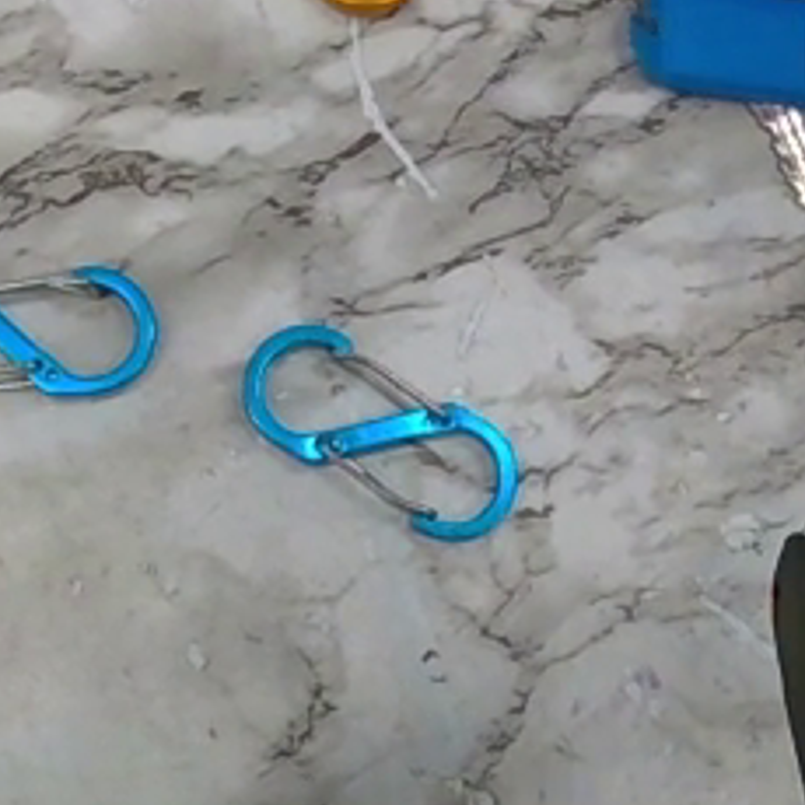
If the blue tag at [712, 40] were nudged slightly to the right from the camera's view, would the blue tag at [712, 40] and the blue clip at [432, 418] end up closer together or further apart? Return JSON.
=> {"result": "further apart"}
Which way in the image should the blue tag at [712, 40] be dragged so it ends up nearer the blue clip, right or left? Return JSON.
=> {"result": "left"}
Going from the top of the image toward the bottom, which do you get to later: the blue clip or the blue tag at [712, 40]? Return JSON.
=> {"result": "the blue clip"}
